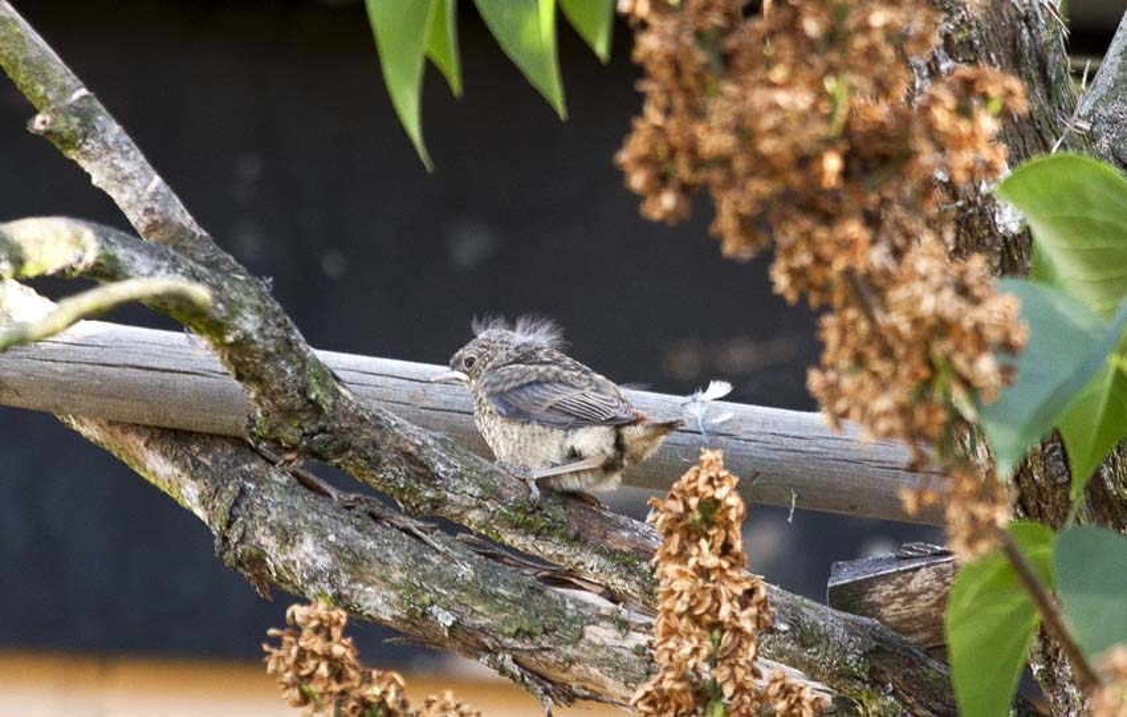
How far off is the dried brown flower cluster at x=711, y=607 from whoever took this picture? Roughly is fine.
0.85 meters

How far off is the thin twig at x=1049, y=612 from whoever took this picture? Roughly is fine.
0.75 meters

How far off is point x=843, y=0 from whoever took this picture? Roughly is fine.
0.76 meters

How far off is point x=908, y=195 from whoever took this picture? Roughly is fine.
0.76 meters

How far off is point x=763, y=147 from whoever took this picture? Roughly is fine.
0.74 meters

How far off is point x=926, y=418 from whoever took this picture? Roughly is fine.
0.74 meters

